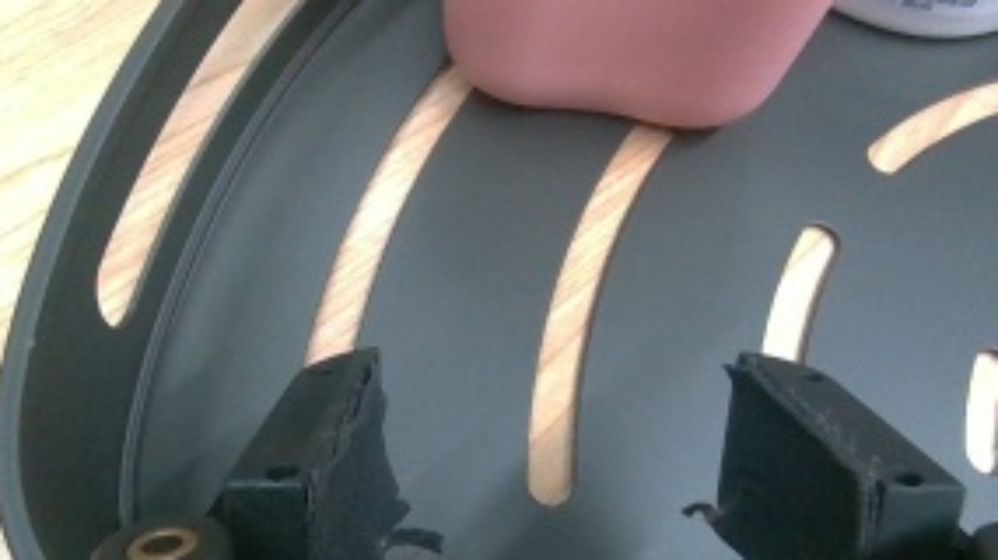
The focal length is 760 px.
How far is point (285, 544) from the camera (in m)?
0.071
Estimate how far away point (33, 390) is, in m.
0.088
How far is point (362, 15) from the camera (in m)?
0.157
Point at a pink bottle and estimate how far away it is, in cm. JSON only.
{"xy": [660, 47], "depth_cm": 13.3}
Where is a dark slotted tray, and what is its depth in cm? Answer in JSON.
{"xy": [134, 404], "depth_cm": 12.4}
